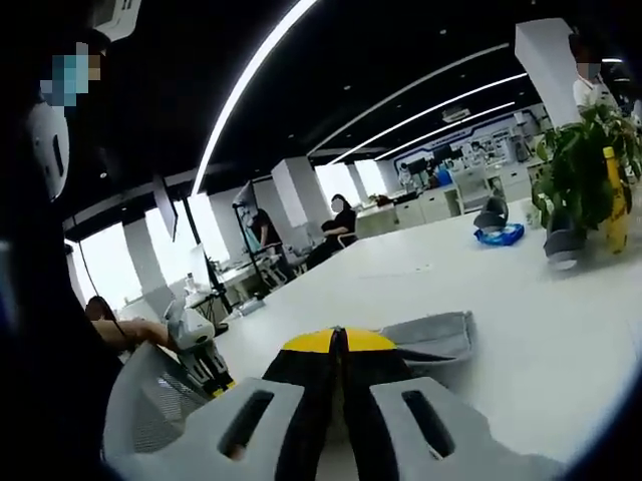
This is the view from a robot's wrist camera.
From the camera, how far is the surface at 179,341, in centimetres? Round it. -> About 23 centimetres.
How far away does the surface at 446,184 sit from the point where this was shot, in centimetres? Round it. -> About 311 centimetres.
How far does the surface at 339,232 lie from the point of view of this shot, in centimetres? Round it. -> About 273 centimetres.
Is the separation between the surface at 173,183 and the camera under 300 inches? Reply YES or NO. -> YES.
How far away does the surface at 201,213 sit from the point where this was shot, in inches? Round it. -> About 164 inches.
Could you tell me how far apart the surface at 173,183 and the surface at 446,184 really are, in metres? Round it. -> About 5.11 metres.
